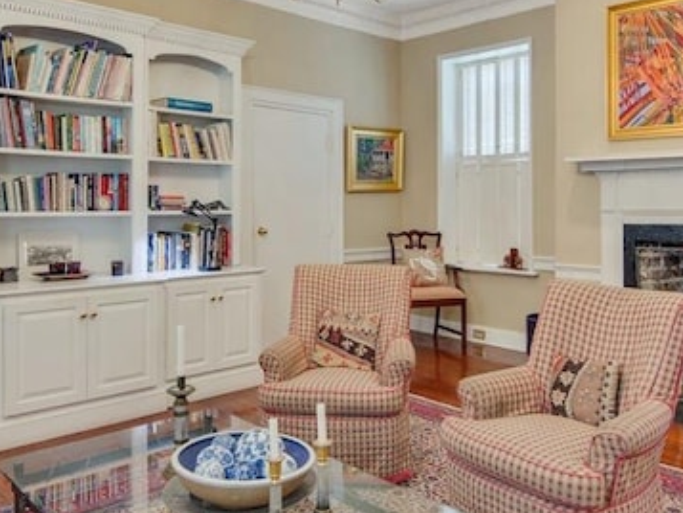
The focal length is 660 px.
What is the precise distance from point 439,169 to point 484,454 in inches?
159

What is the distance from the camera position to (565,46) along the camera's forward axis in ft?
14.6

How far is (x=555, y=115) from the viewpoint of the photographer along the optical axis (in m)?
4.80

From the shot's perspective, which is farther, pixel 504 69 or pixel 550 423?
pixel 504 69

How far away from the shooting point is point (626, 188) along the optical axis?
420 cm

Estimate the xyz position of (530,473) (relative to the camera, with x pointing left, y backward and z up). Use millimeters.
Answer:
(-589, -2059, -668)

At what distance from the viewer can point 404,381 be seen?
2882 mm

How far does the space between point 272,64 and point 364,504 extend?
3.95 m

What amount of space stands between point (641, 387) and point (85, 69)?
342cm

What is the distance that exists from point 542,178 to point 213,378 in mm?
2915

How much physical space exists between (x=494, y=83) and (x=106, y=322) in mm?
3690

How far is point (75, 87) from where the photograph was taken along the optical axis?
154 inches

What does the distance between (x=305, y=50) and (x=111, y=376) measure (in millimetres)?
2944

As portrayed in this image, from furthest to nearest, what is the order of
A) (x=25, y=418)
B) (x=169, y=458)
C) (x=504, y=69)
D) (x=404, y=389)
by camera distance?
(x=504, y=69), (x=25, y=418), (x=404, y=389), (x=169, y=458)

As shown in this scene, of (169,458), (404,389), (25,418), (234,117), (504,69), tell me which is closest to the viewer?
(169,458)

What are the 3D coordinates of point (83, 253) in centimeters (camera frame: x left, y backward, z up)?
(161, -425, 3)

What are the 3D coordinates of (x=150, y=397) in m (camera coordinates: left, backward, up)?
(1.14, -4.09, -0.83)

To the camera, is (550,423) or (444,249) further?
(444,249)

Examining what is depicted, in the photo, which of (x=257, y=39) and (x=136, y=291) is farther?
(x=257, y=39)

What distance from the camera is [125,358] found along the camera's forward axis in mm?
3966

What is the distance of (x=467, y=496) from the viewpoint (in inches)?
91.1

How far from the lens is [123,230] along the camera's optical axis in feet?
14.4

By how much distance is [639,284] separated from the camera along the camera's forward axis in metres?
4.20
